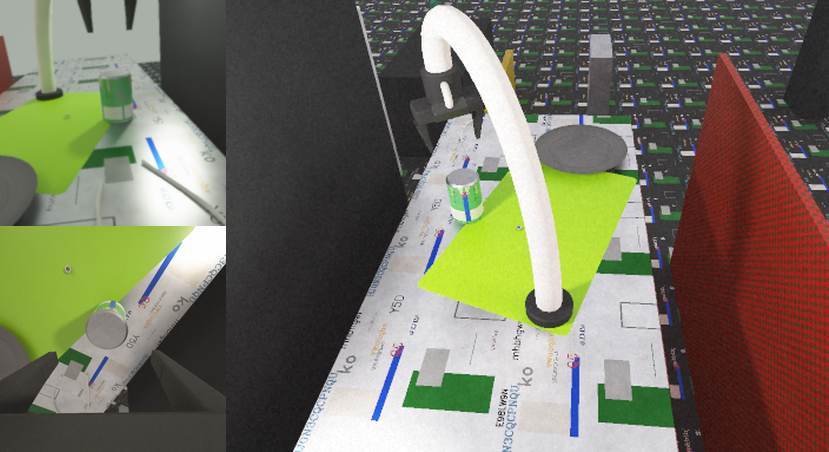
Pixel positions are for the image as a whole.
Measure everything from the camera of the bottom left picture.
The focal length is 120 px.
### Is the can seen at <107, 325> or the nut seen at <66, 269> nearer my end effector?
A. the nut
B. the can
B

